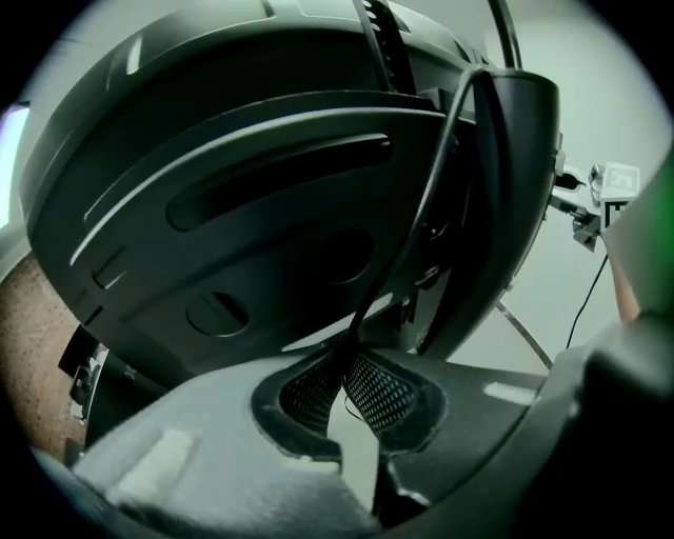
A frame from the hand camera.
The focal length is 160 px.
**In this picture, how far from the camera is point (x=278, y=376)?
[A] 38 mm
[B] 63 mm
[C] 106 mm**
B

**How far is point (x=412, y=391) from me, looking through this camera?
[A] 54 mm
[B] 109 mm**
A

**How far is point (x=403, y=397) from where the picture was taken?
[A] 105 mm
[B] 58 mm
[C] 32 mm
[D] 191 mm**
B

